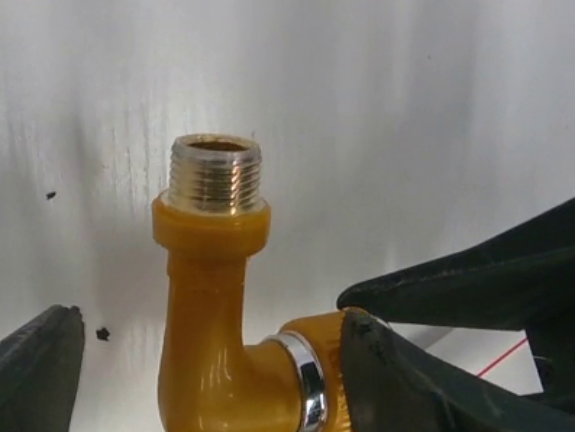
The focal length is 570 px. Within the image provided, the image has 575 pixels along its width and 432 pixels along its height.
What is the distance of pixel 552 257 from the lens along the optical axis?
16.5 centimetres

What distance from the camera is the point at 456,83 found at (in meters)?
0.255

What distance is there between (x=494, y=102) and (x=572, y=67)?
58mm

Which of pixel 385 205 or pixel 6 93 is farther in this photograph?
pixel 385 205

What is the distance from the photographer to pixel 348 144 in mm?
226

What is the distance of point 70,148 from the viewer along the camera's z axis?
16.6cm

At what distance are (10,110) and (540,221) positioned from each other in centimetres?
15.4

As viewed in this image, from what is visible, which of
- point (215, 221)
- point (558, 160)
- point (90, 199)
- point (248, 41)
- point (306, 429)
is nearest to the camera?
point (215, 221)

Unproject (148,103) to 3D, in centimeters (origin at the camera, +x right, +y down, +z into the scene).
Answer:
(-4.4, -3.5, 17.8)

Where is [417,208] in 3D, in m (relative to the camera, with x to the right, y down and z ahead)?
(0.056, -0.003, 0.254)

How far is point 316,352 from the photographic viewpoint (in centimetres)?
15.2

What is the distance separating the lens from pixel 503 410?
8.4 centimetres

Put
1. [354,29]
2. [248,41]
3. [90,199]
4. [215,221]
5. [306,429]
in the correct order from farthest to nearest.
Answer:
[354,29] > [248,41] > [90,199] > [306,429] > [215,221]

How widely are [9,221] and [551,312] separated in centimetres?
17.6

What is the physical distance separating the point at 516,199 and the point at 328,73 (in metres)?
0.131

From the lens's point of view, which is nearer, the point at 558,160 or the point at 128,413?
the point at 128,413

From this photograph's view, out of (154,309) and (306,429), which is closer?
(306,429)

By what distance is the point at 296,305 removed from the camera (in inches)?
8.87

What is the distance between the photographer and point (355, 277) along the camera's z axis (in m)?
0.240

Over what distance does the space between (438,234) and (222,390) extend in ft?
0.522

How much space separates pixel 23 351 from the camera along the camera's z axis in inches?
4.09

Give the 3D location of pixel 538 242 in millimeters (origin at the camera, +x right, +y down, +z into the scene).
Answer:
(70, 8, 168)

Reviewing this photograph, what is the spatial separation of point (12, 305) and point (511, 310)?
0.522ft
